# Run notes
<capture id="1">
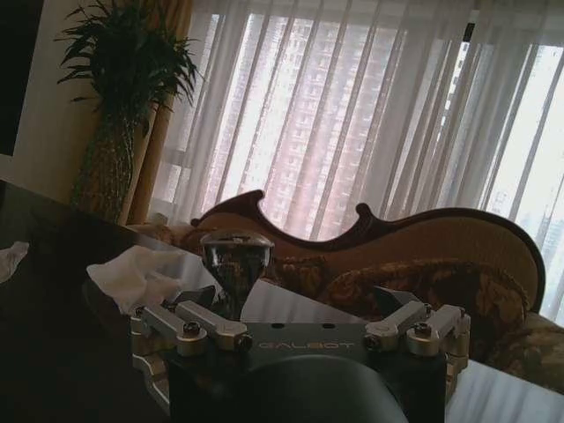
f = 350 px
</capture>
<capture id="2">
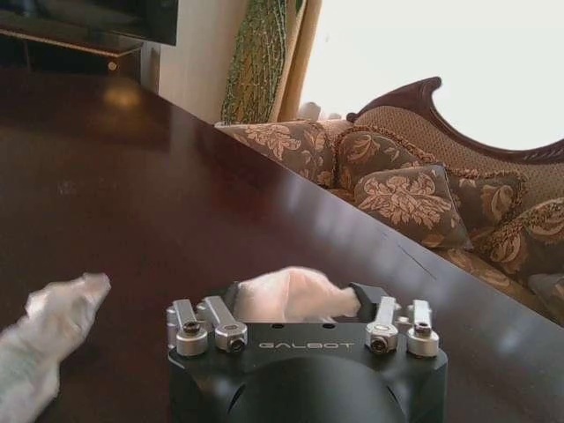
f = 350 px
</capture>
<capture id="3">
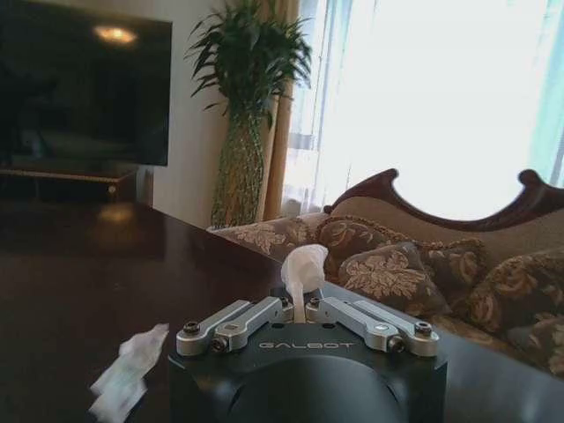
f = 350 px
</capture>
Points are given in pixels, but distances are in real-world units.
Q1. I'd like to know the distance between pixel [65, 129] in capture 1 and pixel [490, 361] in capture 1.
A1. It comes to 2.97 m.

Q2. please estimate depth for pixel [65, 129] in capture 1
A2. I'd say 2.59 m.

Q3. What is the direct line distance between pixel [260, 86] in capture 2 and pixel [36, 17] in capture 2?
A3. The distance is about 1.30 m.

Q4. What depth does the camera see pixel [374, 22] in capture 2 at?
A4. It's about 2.14 m away.

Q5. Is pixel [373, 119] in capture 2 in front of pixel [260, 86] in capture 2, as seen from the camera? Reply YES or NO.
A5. YES.

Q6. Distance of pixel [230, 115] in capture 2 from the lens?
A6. Roughly 2.06 m from the viewpoint.

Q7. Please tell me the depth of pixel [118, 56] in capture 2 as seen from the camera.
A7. Approximately 1.98 m.

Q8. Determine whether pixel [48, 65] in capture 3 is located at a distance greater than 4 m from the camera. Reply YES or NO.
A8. NO.

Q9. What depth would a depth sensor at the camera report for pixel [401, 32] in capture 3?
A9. 2.16 m, roughly.

